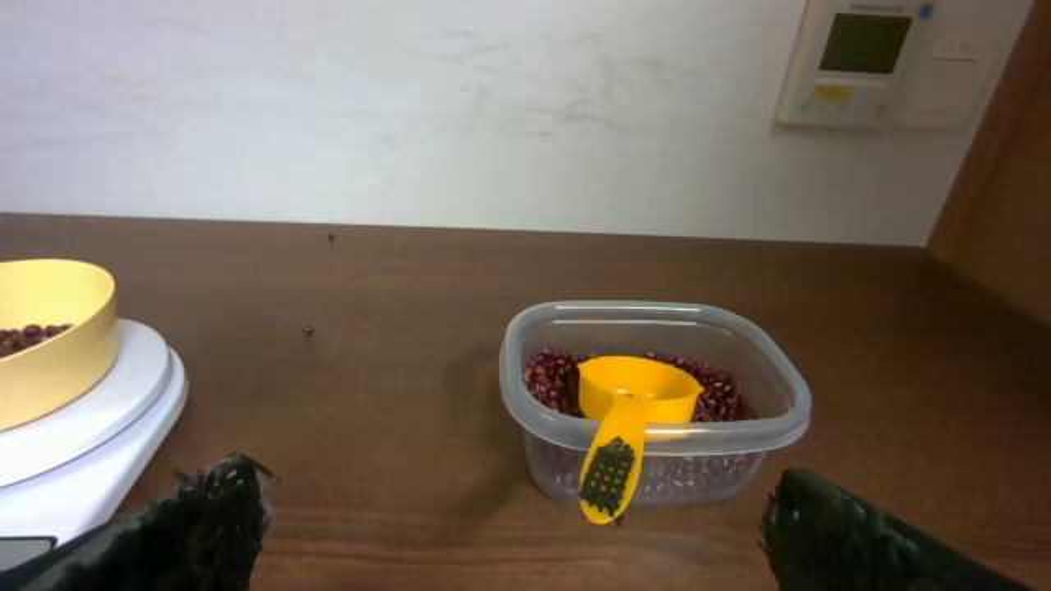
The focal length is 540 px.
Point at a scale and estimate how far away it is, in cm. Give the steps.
Pixel: (91, 417)
Edges: (46, 416), (124, 498)
Span in the image = sqrt((124 - 46)**2 + (498 - 416)**2) = 113 px
Physical span ~ 6.0 cm
Depth = focal length * physical span / span in the image = 540 * 6.0 / 113 = 28.7 cm
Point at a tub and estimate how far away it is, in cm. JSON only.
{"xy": [698, 478], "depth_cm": 27.8}
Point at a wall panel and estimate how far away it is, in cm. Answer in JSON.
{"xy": [867, 59], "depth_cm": 54.6}
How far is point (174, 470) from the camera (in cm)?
29.9
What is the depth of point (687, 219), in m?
0.636
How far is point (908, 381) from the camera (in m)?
0.418
